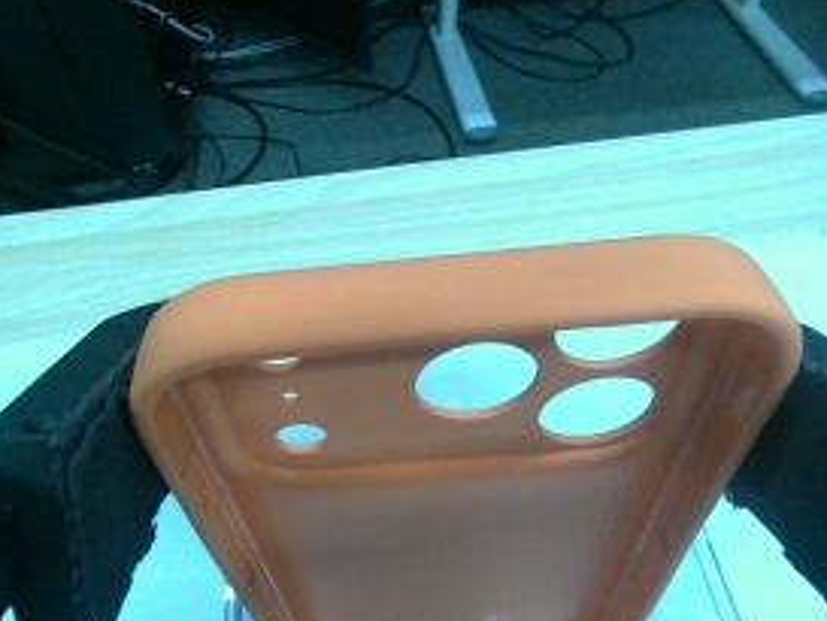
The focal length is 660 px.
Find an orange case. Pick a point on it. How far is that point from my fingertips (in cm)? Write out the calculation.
Where the fingertips would meet: at (444, 341), depth ≈ 11.4 cm
Orange case: at (425, 531), depth ≈ 10.1 cm
Forward = object depth - fingertip depth = 10.1 - 11.4 = -1.3 cm
Right of the fingertips ≈ -0.4 cm
Down from the fingertips ≈ 2.9 cm
Total distance = √(forward² + right² + down²) = √((-1.3)² + (-0.4)² + 2.9²) = 3.2 cm
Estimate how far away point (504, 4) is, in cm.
165.3
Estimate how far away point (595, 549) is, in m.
0.109
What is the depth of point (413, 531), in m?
0.101
